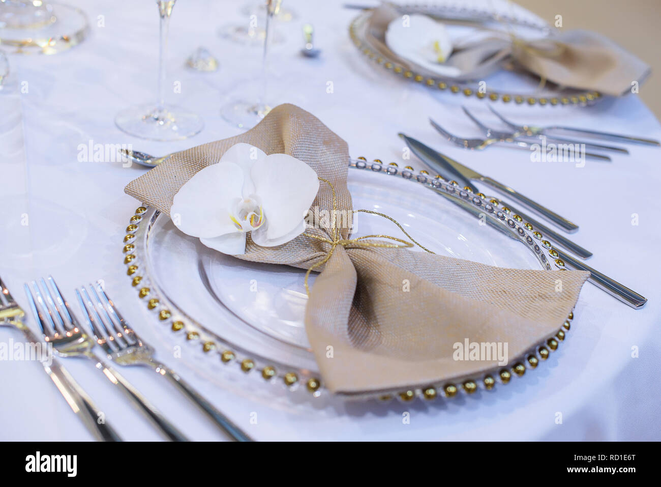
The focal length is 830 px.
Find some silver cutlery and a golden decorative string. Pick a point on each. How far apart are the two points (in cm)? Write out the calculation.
Silver cutlery: at (569, 261), depth ≈ 67.9 cm
Golden decorative string: at (357, 239), depth ≈ 61.0 cm
Gap in the image plane ≈ 17.6 cm
Depth gap = 67.9 - 61.0 = 6.9 cm
Distance = sqrt(gap in the image plane^2 + depth gap^2) = sqrt(17.6^2 + 6.9^2) = 18.9 cm
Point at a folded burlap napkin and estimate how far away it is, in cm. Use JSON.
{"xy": [383, 283], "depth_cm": 57.5}
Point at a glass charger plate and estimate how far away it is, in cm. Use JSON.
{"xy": [278, 292], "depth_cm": 59.2}
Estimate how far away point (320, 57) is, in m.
0.979
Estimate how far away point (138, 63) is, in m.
0.892
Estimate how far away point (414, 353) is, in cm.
54.7
